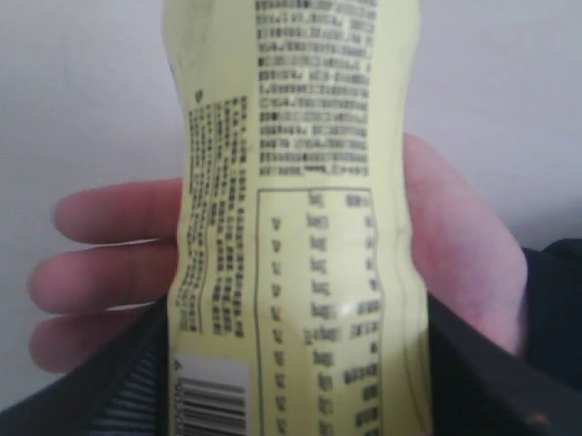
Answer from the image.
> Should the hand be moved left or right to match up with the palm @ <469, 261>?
right
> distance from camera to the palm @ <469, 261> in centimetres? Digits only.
13.8
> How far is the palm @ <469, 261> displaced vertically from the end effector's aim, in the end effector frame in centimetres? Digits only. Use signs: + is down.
-0.8
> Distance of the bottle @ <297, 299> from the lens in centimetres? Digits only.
7.8
